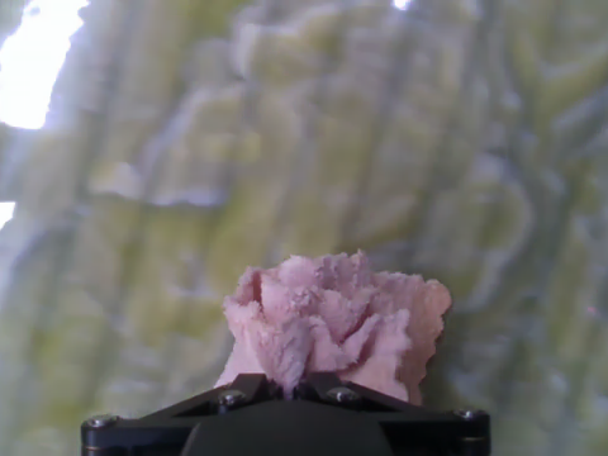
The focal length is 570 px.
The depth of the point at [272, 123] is 34.6 cm.
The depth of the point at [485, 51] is 33.2 cm.
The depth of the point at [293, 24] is 34.1 cm.
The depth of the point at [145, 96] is 35.3 cm.
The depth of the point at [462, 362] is 34.1 cm.
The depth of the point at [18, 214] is 36.5 cm.
